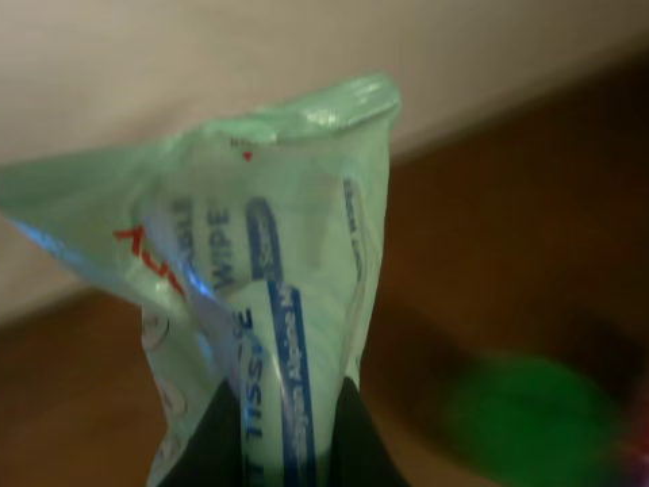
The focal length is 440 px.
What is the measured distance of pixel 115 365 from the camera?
31.2 centimetres

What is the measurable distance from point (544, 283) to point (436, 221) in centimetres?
9.1

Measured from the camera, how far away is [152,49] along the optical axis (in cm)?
19.3

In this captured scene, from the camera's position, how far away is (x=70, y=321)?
0.325 m

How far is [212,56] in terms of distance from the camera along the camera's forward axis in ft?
0.695

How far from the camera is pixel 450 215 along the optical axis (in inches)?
14.48

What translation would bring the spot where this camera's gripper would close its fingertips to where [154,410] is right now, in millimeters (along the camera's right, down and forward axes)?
(-111, 84, 206)

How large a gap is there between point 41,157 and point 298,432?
21.6cm

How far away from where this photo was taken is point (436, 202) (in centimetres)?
37.3

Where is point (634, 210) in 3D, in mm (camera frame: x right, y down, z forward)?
(246, -27, 373)

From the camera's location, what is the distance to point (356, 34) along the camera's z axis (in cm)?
24.4

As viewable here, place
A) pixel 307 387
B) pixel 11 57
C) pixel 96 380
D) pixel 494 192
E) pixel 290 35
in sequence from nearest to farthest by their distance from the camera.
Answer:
pixel 307 387 < pixel 11 57 < pixel 290 35 < pixel 96 380 < pixel 494 192

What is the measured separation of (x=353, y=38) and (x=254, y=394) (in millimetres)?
227

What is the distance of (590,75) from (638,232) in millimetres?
162

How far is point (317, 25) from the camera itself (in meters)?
0.225

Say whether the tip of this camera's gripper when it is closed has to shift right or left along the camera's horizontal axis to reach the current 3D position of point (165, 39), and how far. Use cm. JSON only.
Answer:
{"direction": "left", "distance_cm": 6.2}

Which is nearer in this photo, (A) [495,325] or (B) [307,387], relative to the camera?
(B) [307,387]

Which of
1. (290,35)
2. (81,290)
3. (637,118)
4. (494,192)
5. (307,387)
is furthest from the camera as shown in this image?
(637,118)

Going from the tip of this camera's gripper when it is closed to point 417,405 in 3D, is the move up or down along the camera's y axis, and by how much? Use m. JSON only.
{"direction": "down", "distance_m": 0.075}

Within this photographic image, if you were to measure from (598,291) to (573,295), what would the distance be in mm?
18

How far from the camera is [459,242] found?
0.358 metres

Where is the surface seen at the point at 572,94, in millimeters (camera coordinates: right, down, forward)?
(226, -137, 423)

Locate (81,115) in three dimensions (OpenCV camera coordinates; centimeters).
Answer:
(-12.0, -6.3, 20.4)

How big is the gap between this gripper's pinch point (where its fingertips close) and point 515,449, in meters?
0.179

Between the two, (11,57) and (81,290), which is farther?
(81,290)

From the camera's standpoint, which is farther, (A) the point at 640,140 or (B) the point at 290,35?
(A) the point at 640,140
